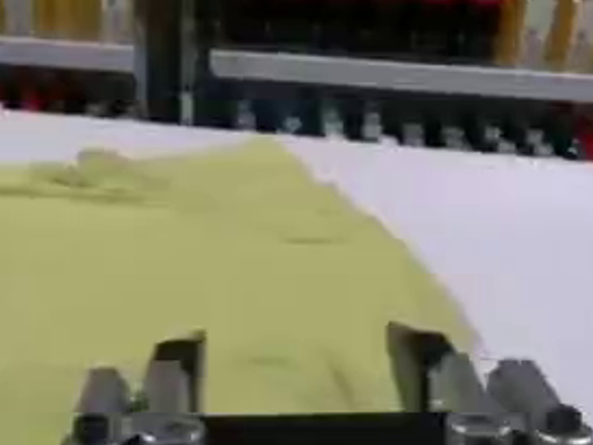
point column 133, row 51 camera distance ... 106.1 cm
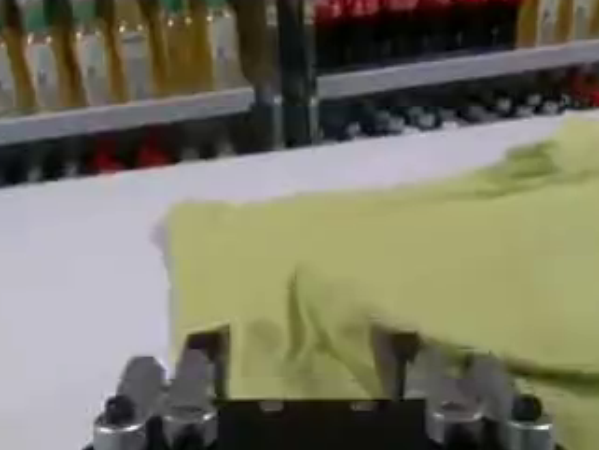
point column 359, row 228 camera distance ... 43.3 cm
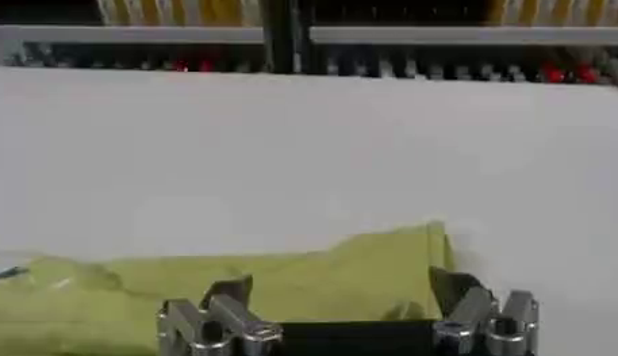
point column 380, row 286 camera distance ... 29.7 cm
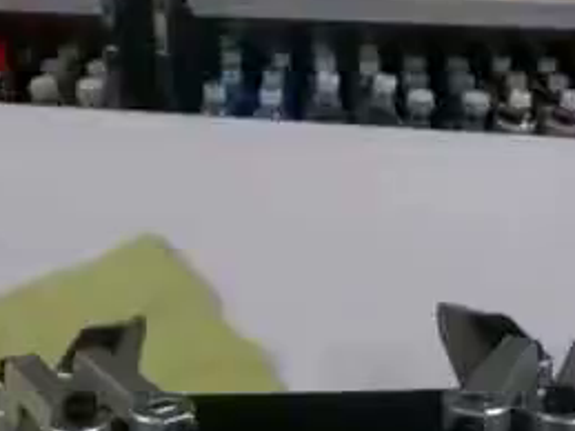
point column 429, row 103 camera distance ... 106.3 cm
